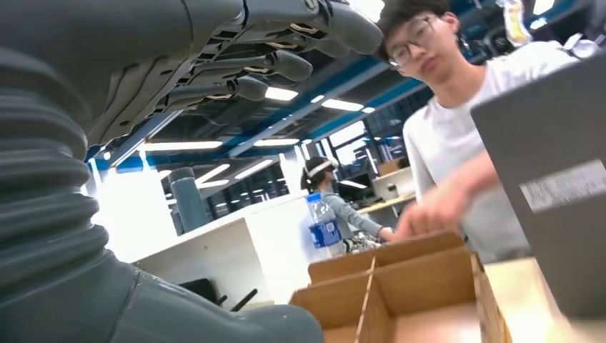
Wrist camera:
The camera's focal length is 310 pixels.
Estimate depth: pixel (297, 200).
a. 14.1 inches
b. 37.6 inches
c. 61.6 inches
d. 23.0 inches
d
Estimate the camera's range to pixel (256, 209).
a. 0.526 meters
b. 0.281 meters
a
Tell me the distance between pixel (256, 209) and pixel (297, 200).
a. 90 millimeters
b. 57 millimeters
a
